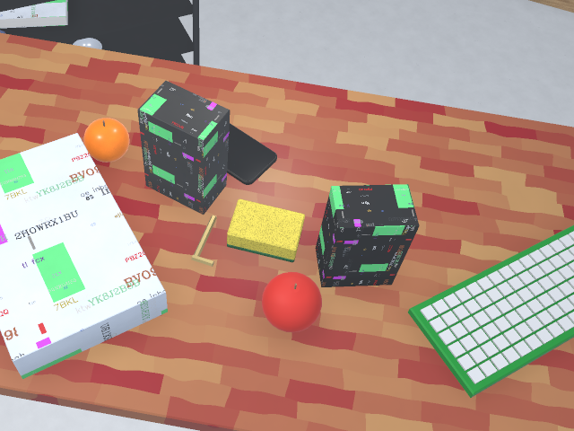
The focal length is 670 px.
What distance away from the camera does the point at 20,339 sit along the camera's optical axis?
74.6cm

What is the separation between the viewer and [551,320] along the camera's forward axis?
87.8cm

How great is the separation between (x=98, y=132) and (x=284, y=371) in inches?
16.52

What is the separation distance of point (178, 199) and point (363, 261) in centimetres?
28.0

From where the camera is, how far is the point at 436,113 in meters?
1.101

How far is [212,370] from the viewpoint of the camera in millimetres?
806

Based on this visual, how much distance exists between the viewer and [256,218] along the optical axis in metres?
0.902

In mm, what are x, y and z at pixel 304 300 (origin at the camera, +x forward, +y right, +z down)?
(800, 21, 102)

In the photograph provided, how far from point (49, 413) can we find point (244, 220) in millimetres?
1073

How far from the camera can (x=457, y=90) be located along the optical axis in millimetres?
2528

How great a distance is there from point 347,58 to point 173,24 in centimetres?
82.3

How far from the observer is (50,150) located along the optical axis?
908 mm

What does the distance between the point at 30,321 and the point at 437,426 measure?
49.3cm

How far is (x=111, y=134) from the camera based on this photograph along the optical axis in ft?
3.057

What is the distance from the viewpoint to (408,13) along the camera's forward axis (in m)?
2.770

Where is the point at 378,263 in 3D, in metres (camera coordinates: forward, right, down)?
(0.851, 0.117, 0.061)

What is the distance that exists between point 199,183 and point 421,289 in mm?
329

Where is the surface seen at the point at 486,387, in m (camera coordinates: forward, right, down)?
(0.819, 0.242, 0.209)
